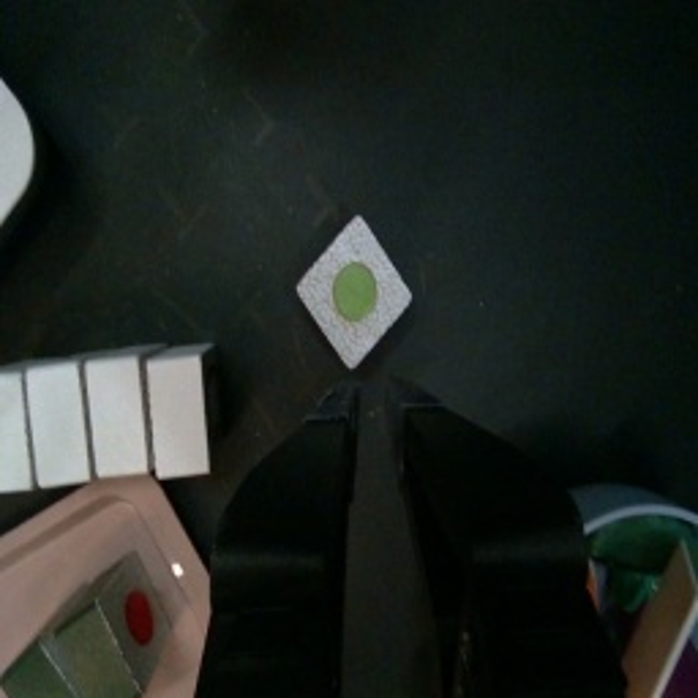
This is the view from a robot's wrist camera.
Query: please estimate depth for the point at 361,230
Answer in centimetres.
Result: Approximately 18 cm.
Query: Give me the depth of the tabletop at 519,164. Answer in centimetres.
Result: Approximately 21 cm.
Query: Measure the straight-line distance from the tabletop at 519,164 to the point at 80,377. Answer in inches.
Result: Approximately 8 in.
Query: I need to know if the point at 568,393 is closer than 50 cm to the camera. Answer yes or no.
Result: Yes.
